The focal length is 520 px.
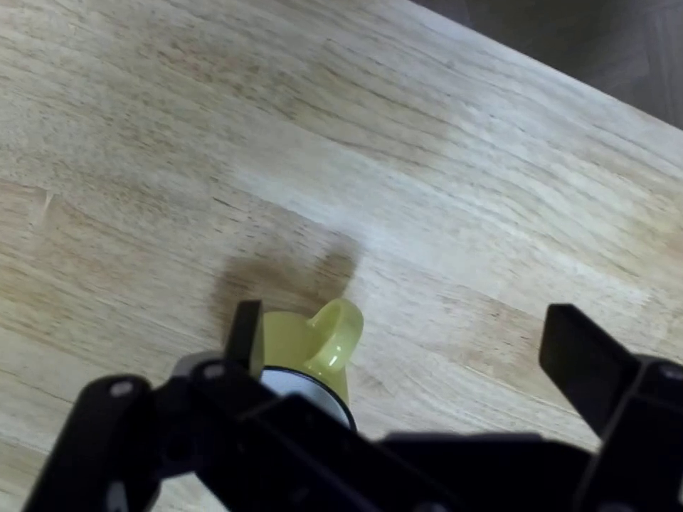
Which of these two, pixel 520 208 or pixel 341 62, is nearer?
pixel 341 62

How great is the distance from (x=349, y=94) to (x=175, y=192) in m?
0.124

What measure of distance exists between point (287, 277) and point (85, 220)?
5.40 inches

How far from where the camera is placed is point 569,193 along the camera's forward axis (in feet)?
1.088

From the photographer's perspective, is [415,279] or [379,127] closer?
[379,127]

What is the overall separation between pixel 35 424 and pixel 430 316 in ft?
0.999

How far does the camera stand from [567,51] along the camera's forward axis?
0.983m

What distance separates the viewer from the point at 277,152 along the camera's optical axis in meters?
0.320

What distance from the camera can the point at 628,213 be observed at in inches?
13.24

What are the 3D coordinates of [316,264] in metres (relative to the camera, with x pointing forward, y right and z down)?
(0.343, -0.017, 0.005)

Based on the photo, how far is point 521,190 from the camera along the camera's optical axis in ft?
1.084

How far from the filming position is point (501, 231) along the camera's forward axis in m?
0.339

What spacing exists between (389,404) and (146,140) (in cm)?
24.4

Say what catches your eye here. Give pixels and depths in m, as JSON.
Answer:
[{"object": "mug", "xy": [285, 342], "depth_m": 0.301}]

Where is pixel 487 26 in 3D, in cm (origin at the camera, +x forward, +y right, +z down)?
(97.5, 26.5, -41.9)

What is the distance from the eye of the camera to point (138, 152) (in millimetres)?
318

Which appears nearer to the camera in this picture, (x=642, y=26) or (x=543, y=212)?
(x=543, y=212)

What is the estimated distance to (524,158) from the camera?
1.063 feet
